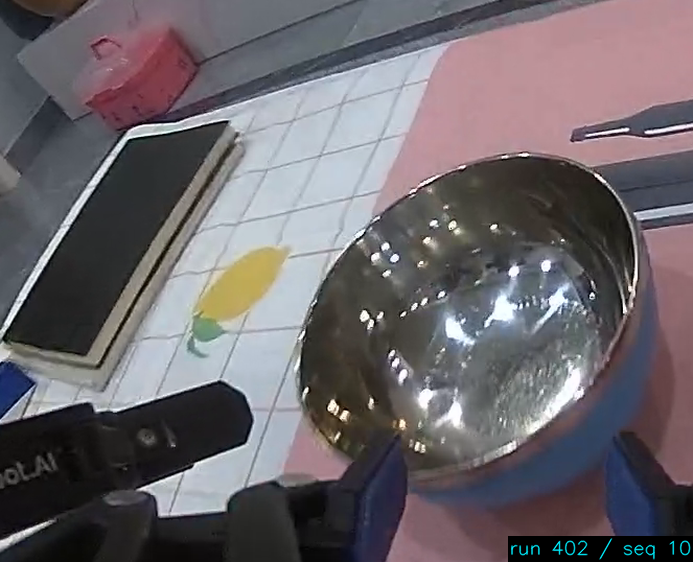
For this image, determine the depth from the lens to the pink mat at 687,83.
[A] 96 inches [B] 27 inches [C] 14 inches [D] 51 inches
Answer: C
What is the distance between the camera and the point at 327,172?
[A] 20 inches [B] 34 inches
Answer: A
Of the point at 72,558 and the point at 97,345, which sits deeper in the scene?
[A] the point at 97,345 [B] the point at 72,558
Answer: A
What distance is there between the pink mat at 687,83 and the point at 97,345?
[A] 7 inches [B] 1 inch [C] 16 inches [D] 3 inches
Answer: C
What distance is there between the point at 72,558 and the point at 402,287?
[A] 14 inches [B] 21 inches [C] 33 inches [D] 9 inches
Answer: D
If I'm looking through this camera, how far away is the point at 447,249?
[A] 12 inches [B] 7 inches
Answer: A
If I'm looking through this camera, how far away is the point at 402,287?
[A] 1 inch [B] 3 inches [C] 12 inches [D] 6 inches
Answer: C
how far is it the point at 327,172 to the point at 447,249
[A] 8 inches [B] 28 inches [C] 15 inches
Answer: A
